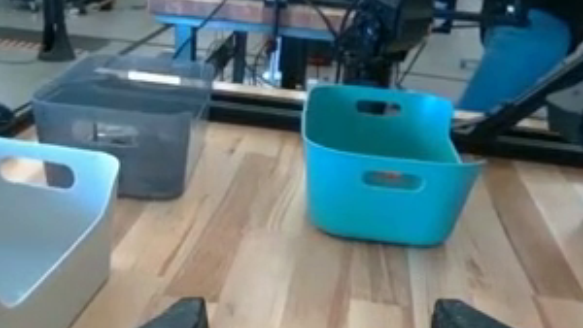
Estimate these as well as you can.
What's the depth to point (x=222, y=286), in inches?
17.1in
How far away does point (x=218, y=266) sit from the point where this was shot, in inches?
18.0in
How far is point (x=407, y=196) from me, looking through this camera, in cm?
48.6cm
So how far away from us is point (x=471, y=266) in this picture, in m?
0.496m
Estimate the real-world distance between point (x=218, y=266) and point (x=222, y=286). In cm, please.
2.5cm
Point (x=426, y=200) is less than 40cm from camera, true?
no
